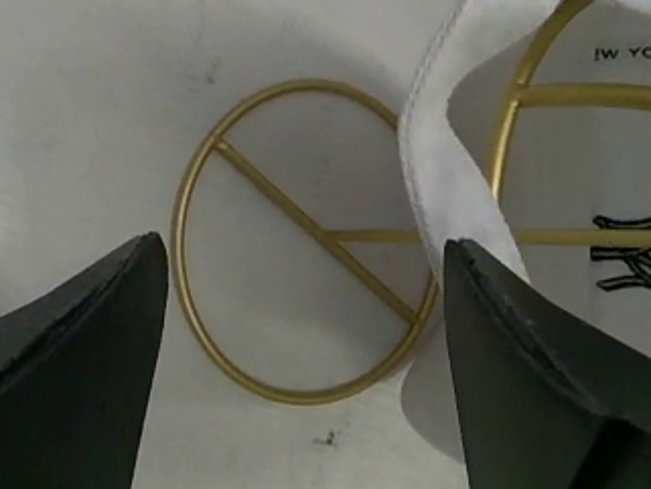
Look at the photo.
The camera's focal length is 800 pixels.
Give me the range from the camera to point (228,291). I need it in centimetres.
About 33.8 cm
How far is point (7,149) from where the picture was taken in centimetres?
About 28.6 cm
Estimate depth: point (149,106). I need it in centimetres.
About 31.5 cm
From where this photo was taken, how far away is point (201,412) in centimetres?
About 33.2 cm
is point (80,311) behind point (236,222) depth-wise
No
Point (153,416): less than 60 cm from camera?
Yes
